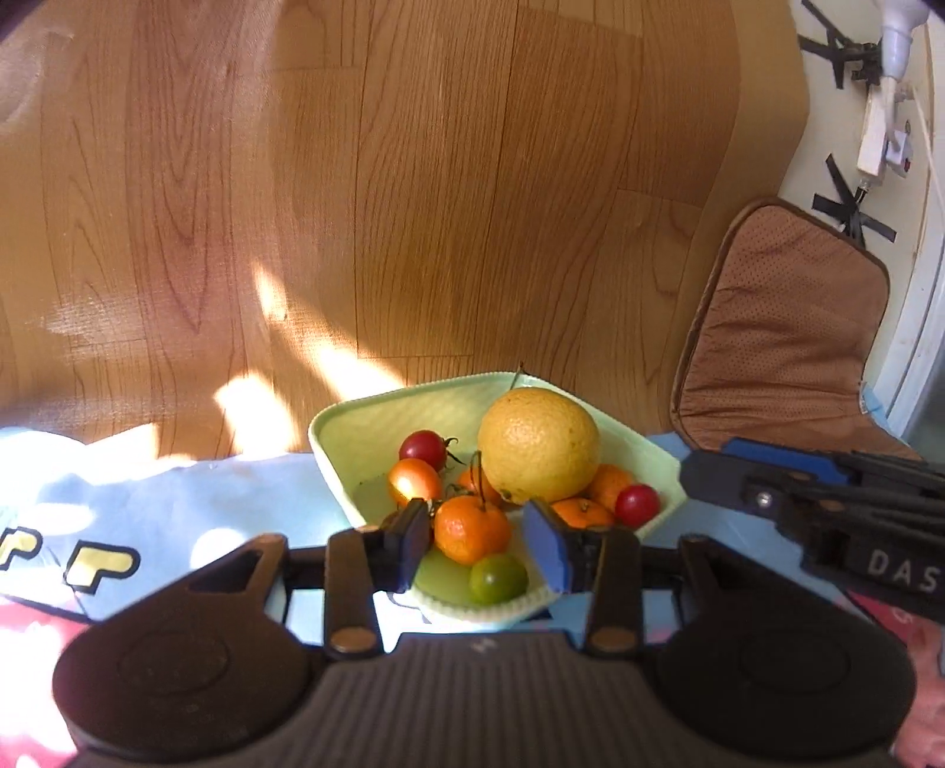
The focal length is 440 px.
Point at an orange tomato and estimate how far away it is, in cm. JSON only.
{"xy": [414, 482], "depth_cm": 24.2}
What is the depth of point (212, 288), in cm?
26.6
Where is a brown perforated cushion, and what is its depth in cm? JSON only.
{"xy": [780, 331], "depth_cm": 37.3}
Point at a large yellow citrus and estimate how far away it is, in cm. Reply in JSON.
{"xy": [538, 443], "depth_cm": 20.9}
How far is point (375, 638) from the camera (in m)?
0.060
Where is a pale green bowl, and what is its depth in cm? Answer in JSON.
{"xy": [337, 426], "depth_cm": 25.7}
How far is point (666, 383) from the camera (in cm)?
39.7
